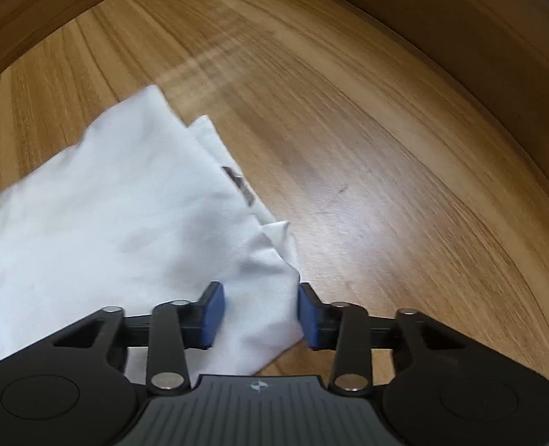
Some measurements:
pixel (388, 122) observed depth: 23.6 cm
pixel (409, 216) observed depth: 20.7 cm
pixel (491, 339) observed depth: 16.9 cm
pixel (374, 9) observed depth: 27.6 cm
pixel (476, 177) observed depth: 21.2 cm
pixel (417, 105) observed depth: 24.1 cm
